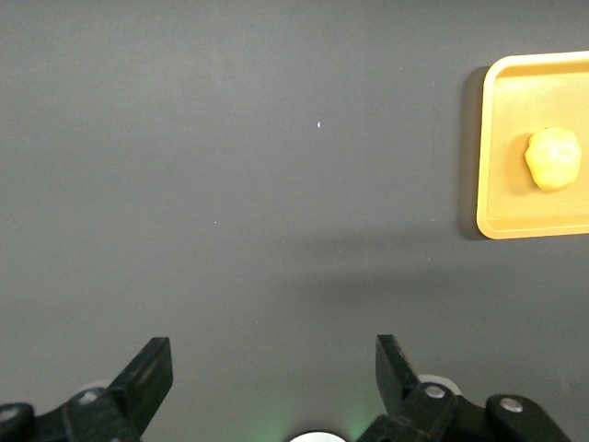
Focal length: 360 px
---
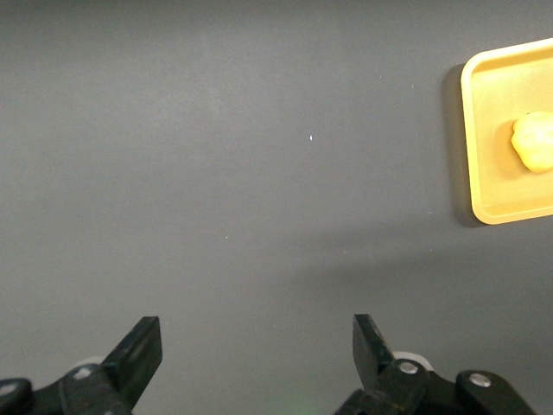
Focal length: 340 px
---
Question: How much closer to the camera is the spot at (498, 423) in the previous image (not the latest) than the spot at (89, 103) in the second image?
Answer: 17.6 inches

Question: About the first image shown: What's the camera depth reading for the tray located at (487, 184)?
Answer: around 21.2 inches

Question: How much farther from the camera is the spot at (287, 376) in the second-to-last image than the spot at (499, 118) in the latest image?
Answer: 3.8 inches

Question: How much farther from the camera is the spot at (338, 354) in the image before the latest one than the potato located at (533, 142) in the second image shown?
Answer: 5.0 inches

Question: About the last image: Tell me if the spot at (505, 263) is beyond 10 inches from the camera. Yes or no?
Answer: yes

